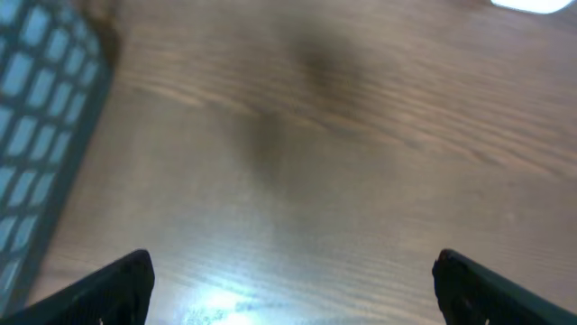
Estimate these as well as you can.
Measured from the camera, the point at [484, 188] is 0.32 metres away.
In camera coordinates, the point at [263, 192] has a depth of 0.31 metres.
The depth of the point at [467, 206] is 0.32 metres.
The z-distance from the camera to the point at [248, 207] is 0.30 metres.
The point at [402, 23] lies at roughly 0.35 metres from the camera.
The image puts the point at [291, 159] at a depth of 0.31 metres.
Seen from the camera, the point at [317, 201] lies at a depth of 0.31 metres.
The point at [248, 207] and the point at [263, 192] sit about 0.02 metres from each other.
